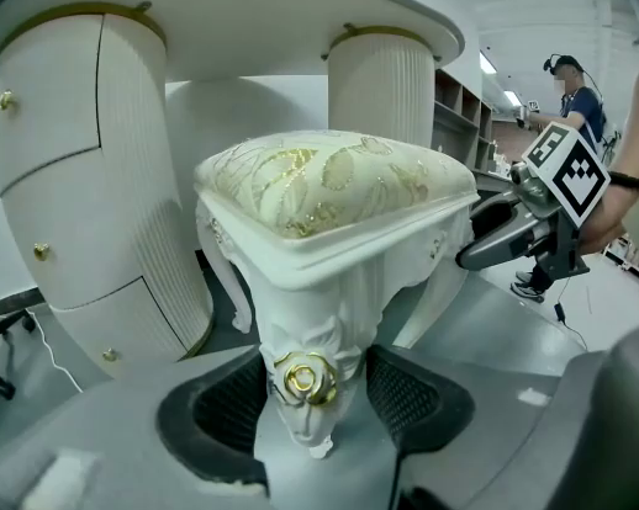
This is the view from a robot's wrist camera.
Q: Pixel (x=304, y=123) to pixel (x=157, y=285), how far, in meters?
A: 0.761 m
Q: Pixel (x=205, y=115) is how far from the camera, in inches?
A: 20.1 in
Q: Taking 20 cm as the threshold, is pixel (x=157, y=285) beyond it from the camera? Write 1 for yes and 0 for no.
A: 1
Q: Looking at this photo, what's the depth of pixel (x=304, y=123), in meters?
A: 0.679 m
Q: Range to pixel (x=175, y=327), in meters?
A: 0.334 m
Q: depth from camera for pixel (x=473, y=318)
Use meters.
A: 0.487 m
